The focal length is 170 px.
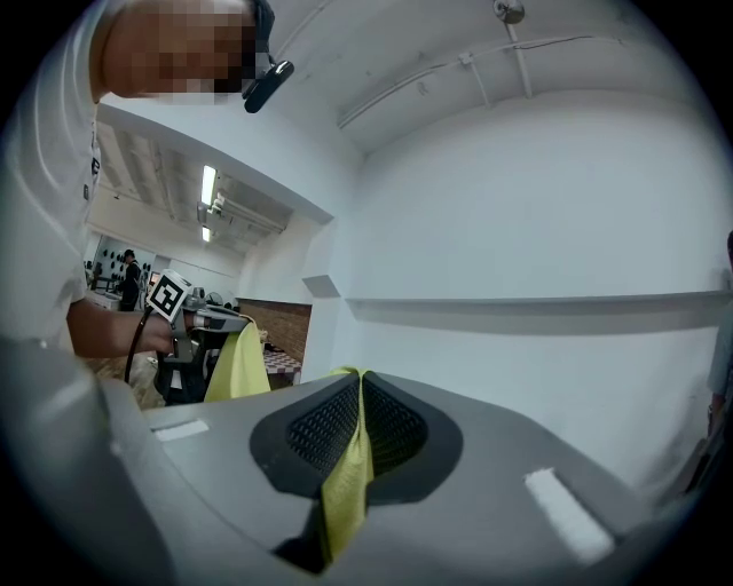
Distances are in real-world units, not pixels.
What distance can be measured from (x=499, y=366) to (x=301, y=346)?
1884 millimetres

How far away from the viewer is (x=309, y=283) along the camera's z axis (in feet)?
4.723

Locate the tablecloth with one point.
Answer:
[347,481]

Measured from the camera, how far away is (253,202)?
9.532 ft

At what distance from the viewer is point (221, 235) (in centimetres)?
431.9

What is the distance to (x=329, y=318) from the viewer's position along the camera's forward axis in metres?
1.333

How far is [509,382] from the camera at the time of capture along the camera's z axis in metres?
0.619

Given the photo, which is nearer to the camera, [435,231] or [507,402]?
[507,402]

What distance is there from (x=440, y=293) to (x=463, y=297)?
116 millimetres

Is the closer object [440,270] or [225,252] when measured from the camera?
[440,270]

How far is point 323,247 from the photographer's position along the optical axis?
4.443 ft

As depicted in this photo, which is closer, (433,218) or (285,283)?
(433,218)

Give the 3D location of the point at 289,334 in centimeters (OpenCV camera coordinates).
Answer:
(-102.8, 61.0, 216.0)

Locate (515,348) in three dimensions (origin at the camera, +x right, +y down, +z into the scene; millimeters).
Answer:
(711, 281, 642)

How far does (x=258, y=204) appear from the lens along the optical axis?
2953 mm

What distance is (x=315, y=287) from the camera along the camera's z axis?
4.700ft

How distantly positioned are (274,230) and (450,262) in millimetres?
3349

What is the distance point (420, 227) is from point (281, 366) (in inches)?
70.59
